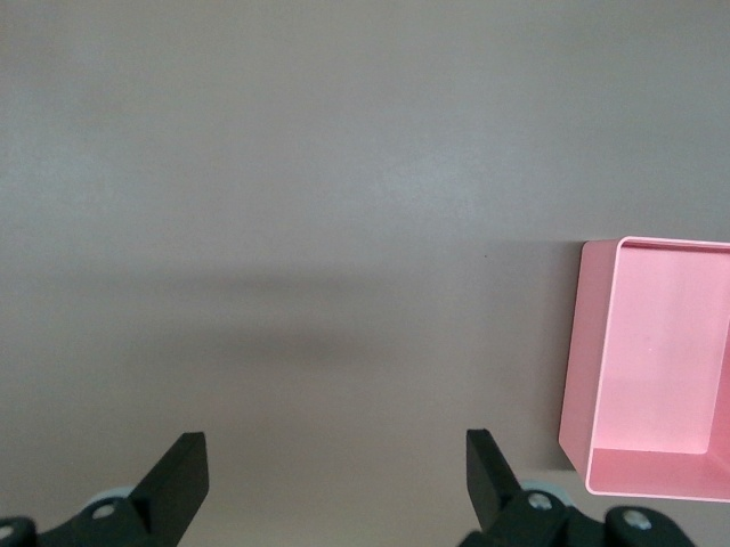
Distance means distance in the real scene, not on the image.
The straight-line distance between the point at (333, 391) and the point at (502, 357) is 0.245 metres.
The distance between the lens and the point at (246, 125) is 0.585 metres.
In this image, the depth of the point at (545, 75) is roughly 0.579 metres.
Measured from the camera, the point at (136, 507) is 0.111 metres away.
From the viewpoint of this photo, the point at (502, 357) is 0.625 metres away.
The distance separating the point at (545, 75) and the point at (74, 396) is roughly 0.791 metres.
